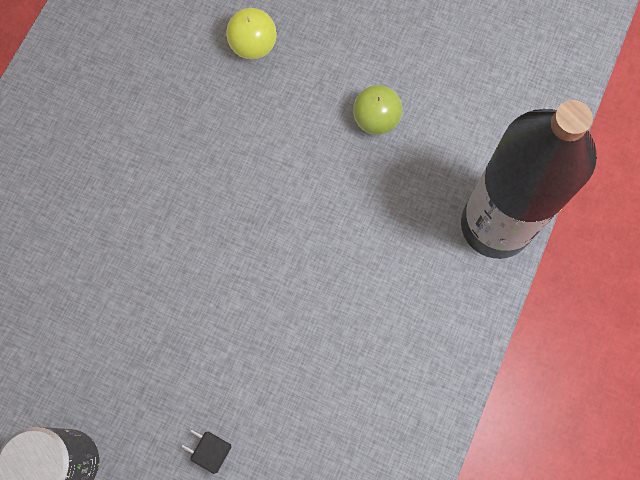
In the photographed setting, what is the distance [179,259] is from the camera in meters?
0.920

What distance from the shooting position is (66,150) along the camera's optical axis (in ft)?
3.152

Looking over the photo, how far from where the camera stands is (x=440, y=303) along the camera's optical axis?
2.950 feet

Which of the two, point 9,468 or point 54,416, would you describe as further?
point 54,416

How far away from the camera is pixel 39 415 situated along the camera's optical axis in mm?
875

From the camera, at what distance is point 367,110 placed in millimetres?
910

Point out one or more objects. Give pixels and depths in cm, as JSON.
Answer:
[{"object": "bottle", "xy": [530, 179], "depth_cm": 68.0}]

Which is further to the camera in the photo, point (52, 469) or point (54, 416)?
point (54, 416)

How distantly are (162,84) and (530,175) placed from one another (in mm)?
517

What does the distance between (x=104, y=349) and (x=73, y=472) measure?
162 millimetres

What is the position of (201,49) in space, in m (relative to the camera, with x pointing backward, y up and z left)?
(-0.994, 0.250, 0.155)

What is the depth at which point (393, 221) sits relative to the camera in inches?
36.49

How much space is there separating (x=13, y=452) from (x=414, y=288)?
470 millimetres

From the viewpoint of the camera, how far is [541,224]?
0.779 m

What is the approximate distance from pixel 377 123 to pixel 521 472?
0.911 meters

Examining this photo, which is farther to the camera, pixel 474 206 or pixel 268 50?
pixel 268 50

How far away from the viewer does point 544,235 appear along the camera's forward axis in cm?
91.8

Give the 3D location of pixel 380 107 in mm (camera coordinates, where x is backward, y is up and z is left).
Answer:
(-907, 159, -72)
